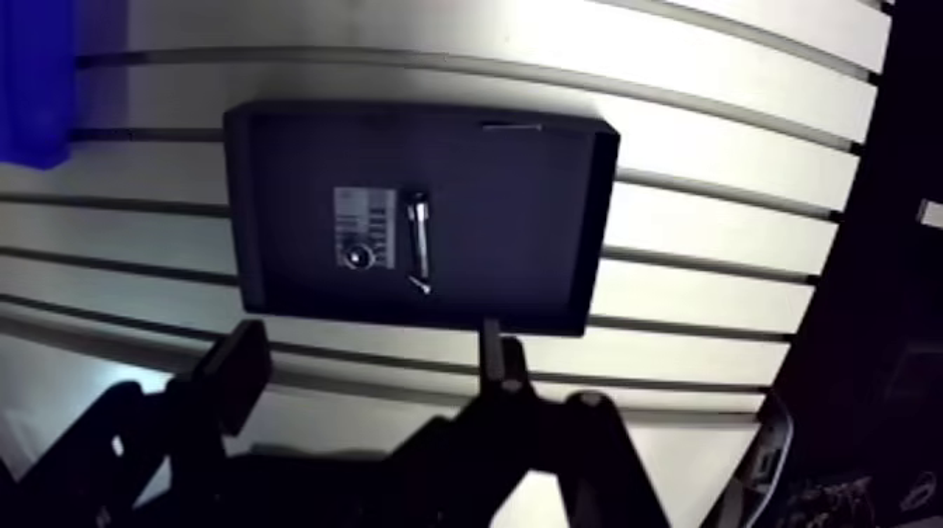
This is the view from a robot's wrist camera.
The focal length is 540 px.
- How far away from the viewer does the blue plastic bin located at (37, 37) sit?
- about 219 mm
